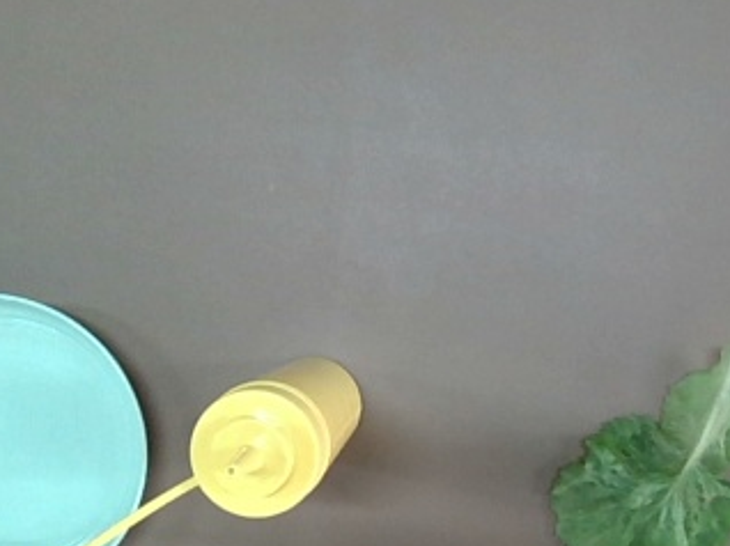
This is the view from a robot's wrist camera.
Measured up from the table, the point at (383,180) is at 0 in.
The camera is 23 in above the table.
